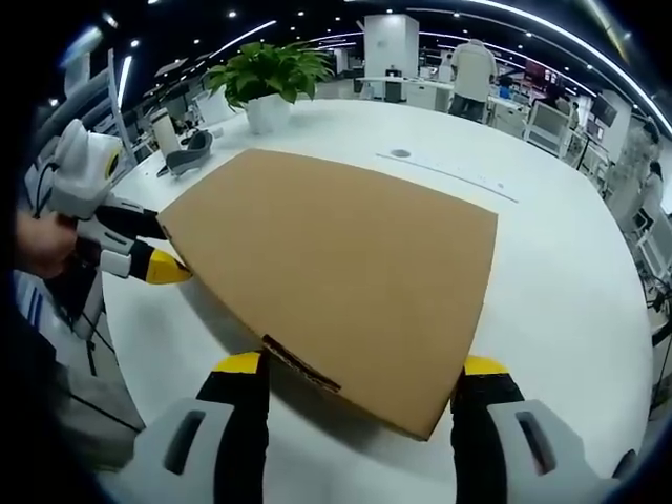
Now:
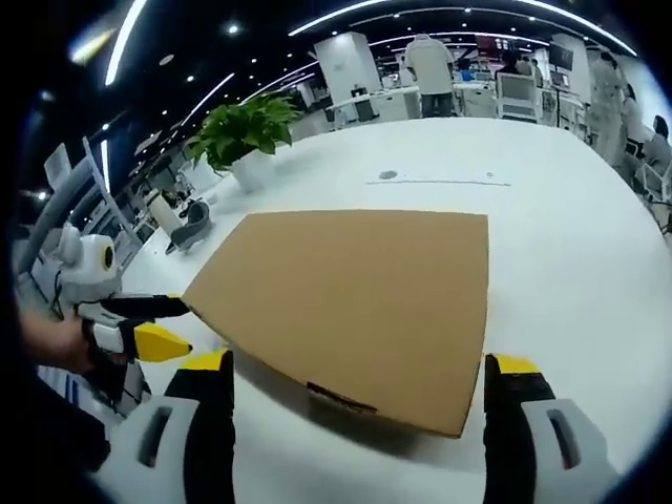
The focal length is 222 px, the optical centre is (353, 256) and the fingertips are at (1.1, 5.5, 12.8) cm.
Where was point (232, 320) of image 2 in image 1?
[200, 249]
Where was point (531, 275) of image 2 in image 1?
[521, 294]
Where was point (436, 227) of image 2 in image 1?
[445, 208]
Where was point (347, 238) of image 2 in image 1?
[348, 191]
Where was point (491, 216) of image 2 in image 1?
[500, 218]
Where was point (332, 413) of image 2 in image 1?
[286, 377]
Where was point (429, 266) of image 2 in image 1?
[432, 243]
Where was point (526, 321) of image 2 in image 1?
[508, 338]
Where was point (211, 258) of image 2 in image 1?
[199, 182]
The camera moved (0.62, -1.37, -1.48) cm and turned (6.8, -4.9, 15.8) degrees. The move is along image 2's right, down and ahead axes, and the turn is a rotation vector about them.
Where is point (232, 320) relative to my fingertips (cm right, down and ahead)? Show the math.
Same point in image 1: (200, 249)
Lens distortion: too large to triangulate
Estimated depth ≈ 15.1 cm
Right of the camera ≈ -9.6 cm
Down from the camera ≈ 5.1 cm
Offset = (right, down, depth) − fingertips = (-9.6, 5.1, 15.1) − (1.1, 5.5, 12.8) = (-10.7, -0.4, 2.3) cm
Is that point where the fingertips would close? no
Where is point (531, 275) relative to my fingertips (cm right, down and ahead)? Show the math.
Same point in image 1: (521, 294)
Lens distortion: too large to triangulate
Estimated depth ≈ 19.4 cm
Right of the camera ≈ 20.5 cm
Down from the camera ≈ 2.2 cm
Offset = (right, down, depth) − fingertips = (20.5, 2.2, 19.4) − (1.1, 5.5, 12.8) = (19.4, -3.3, 6.6) cm
Is that point where the fingertips would close? no
